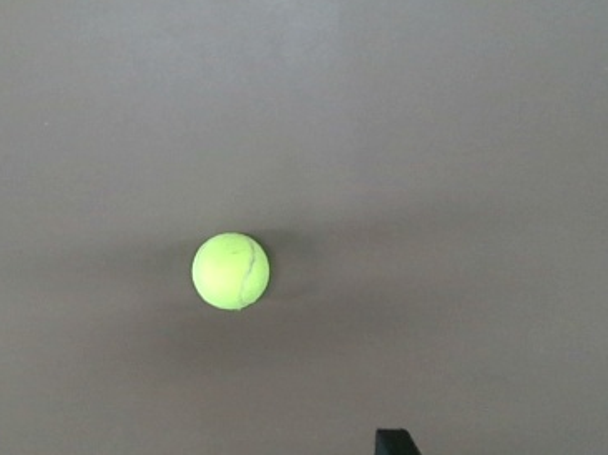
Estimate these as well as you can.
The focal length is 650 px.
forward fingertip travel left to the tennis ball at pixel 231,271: 14.5 inches
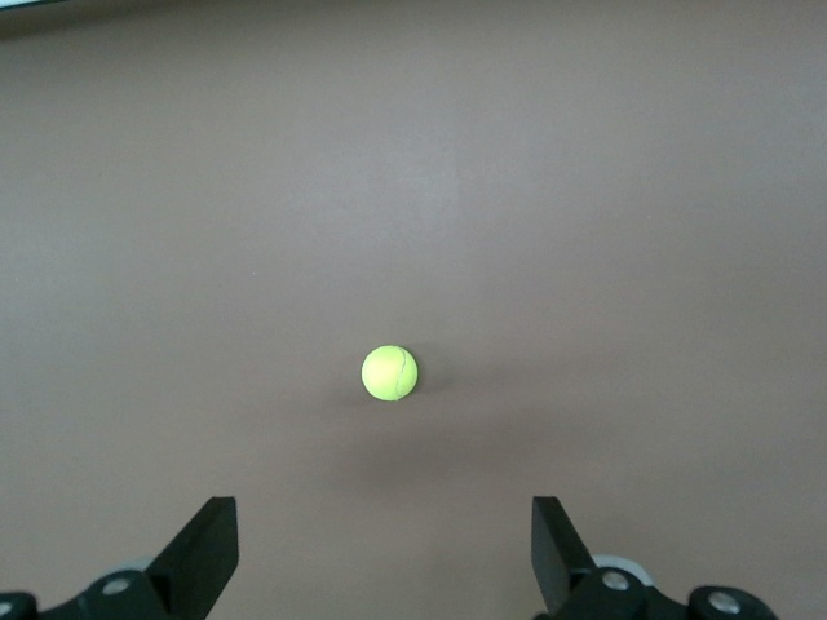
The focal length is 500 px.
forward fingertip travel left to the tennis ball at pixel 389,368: 16.2 inches
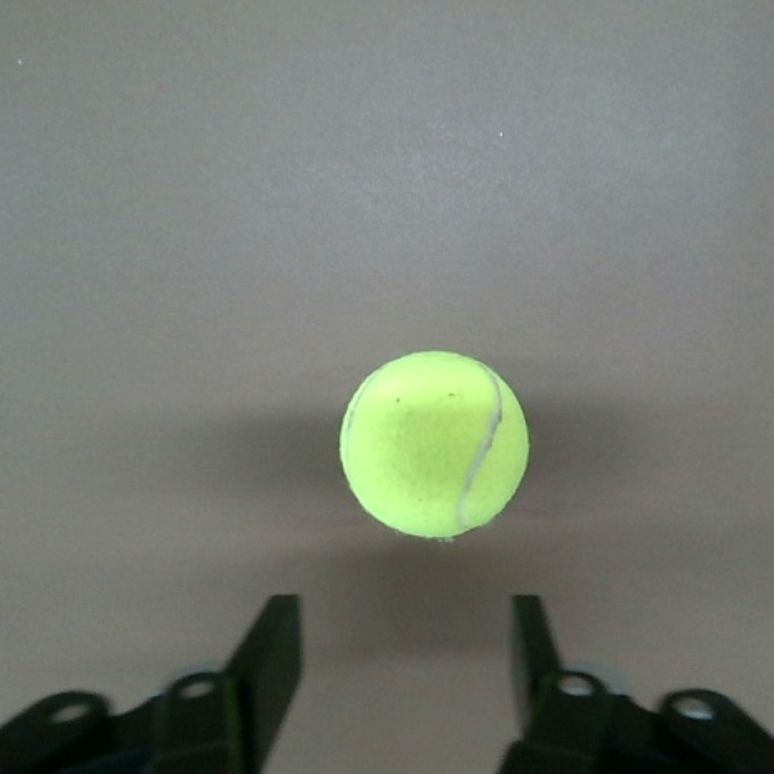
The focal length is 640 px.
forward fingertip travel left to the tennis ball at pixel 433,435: 1.7 inches
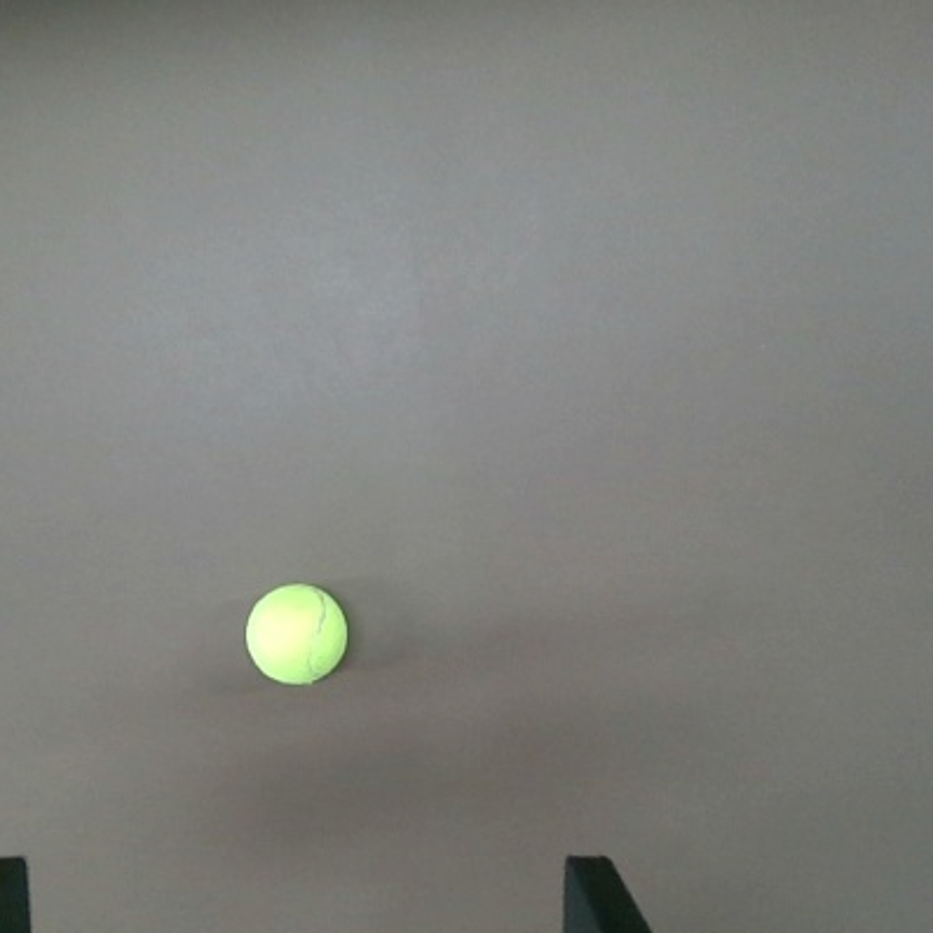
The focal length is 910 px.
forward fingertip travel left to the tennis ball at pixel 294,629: 16.3 inches
